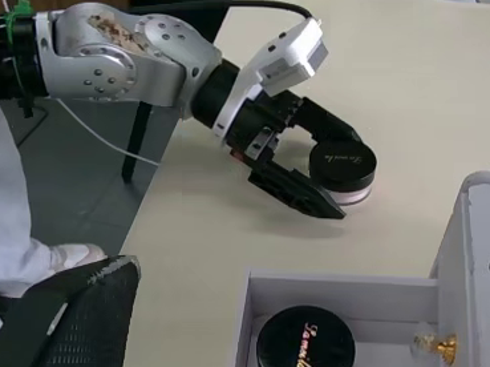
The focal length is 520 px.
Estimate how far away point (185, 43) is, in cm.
37.5
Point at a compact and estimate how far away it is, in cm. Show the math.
Location: (307, 346)
Edges: (258, 359), (353, 359)
Size in pixels = 353 - 258 = 95 px
Real size ~ 5.1 cm
Depth = focal length * real size / size in pixels = 520 * 5.1 / 95 = 27.9 cm
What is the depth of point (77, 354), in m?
0.074
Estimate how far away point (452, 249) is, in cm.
25.8
